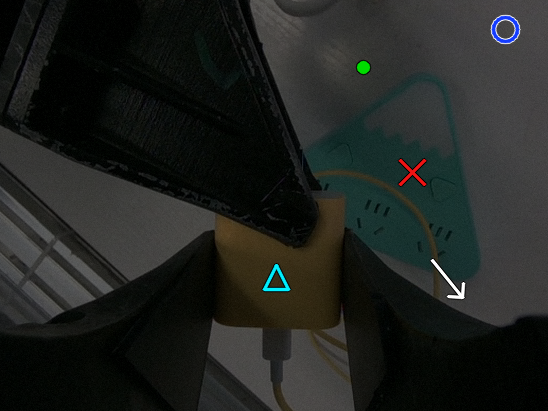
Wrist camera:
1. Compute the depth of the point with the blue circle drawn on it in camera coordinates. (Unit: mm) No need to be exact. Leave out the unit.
267
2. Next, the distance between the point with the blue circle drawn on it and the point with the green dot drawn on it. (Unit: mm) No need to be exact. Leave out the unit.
97
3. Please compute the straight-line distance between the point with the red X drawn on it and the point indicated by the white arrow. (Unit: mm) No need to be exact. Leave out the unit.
111
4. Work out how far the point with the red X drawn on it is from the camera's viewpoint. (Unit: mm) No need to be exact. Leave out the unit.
254
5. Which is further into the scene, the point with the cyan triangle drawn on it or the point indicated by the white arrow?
point indicated by the white arrow
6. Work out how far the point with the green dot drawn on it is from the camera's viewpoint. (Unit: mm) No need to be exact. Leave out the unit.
289
